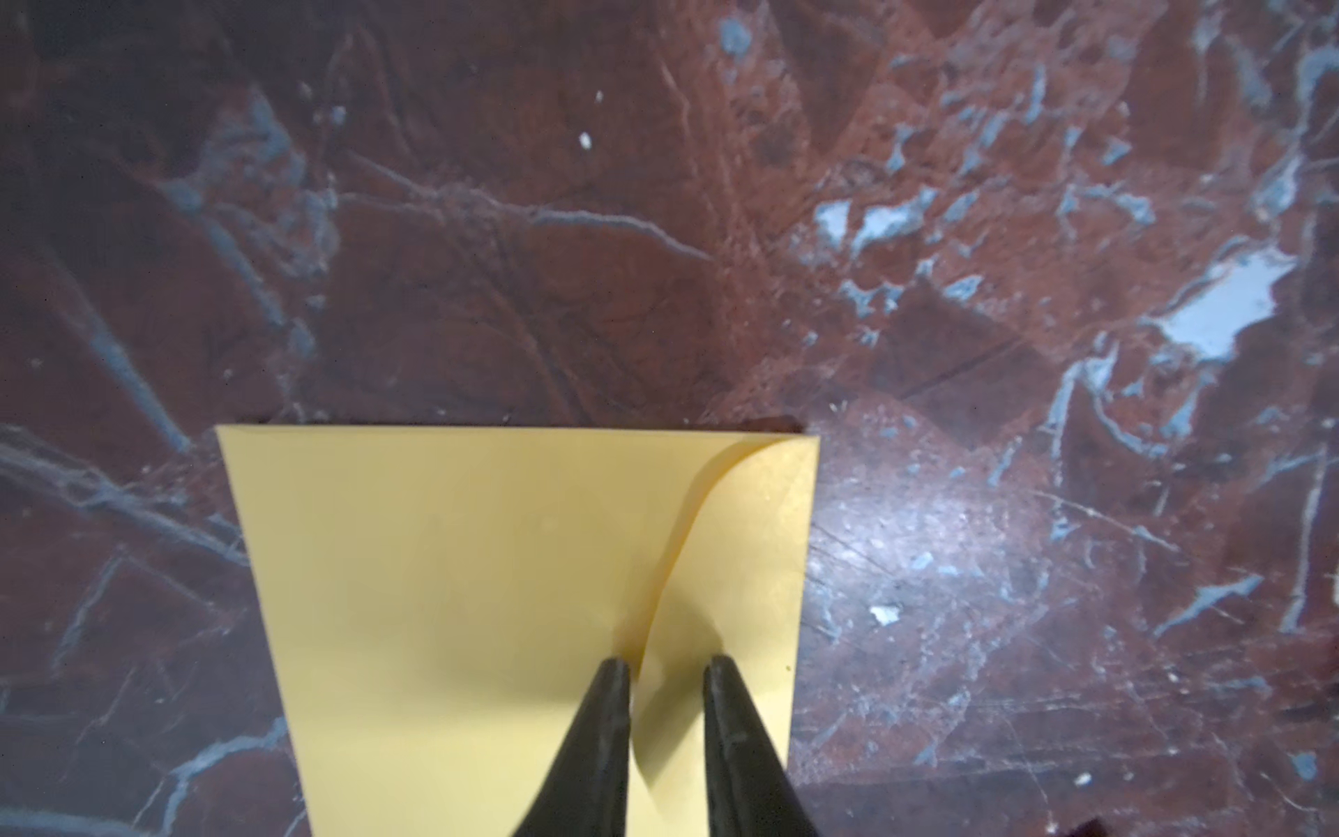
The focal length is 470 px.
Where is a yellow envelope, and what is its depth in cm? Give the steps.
Position in the image: (467, 559)
Opposite edges: (267, 631), (797, 635)
Apparent size = √((797 - 267)² + (635 - 631)²) = 530 px
Physical size ≈ 11.0 cm
Depth = focal length · physical size / apparent size = 470 · 11.0 / 530 = 9.8 cm
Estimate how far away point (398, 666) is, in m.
0.098
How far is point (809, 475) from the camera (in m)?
0.089
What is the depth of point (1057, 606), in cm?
9.7
